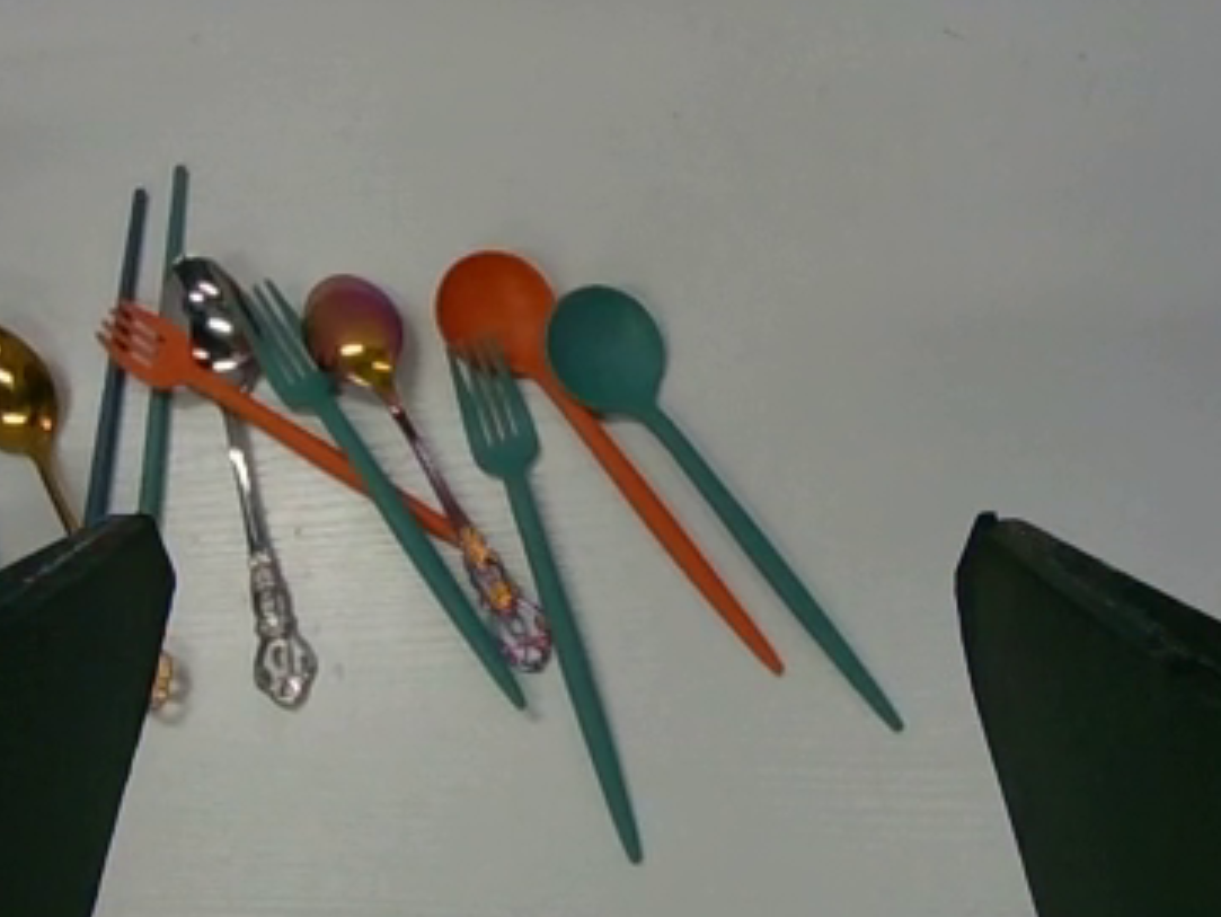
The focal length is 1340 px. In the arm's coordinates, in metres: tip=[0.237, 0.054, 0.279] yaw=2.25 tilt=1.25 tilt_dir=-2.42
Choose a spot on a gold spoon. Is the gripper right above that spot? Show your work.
Gold spoon: pixel (1, 380)
Where the gripper would land: (677, 781)
Gap right in the image ≈ -0.235 m
Gap up in the image ≈ 0.136 m
Image right, in the arm's axes = (cos(yaw), sin(yaw)) = (cos(2.25), sin(2.25)) = (-0.628, 0.778)
Image up, in the arm's axes = (-sin(yaw), cos(yaw)) = (-0.778, -0.628)
Move = gap right · image right + gap up · image up = -0.235 · (-0.628, 0.778) + 0.136 · (-0.778, -0.628) = (0.042, -0.268) m
New position = tip + move = (0.237, 0.054) + (0.042, -0.268) = (0.279, -0.214) m
Distance to move = √(0.042² + (-0.268)²) = 0.271 m
Lined up (within 0.02 m)? 0.271 ≥ 0.02, so no
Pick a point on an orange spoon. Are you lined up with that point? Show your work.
Orange spoon: pixel (492, 302)
Where the gripper would land: (677, 781)
Gap right in the image ≈ -0.059 m
Gap up in the image ≈ 0.159 m
Image right, in the arm's axes = (cos(yaw), sin(yaw)) = (cos(2.25), sin(2.25)) = (-0.628, 0.778)
Image up, in the arm's axes = (-sin(yaw), cos(yaw)) = (-0.778, -0.628)
Move = gap right · image right + gap up · image up = -0.059 · (-0.628, 0.778) + 0.159 · (-0.778, -0.628) = (-0.087, -0.146) m
New position = tip + move = (0.237, 0.054) + (-0.087, -0.146) = (0.150, -0.092) m
Distance to move = √((-0.087)² + (-0.146)²) = 0.170 m
Lined up (within 0.02 m)? 0.170 ≥ 0.02, so no
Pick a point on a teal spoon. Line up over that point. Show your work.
Teal spoon: pixel (610, 346)
Where the gripper would land: (677, 781)
Gap right in the image ≈ -0.019 m
Gap up in the image ≈ 0.142 m
Image right, in the arm's axes = (cos(yaw), sin(yaw)) = (cos(2.25), sin(2.25)) = (-0.628, 0.778)
Image up, in the arm's axes = (-sin(yaw), cos(yaw)) = (-0.778, -0.628)
Move = gap right · image right + gap up · image up = -0.019 · (-0.628, 0.778) + 0.142 · (-0.778, -0.628) = (-0.099, -0.104) m
New position = tip + move = (0.237, 0.054) + (-0.099, -0.104) = (0.138, -0.050) m
Distance to move = √((-0.099)² + (-0.104)²) = 0.144 m
Already lined up (within 0.02 m)? 0.144 ≥ 0.02, so no
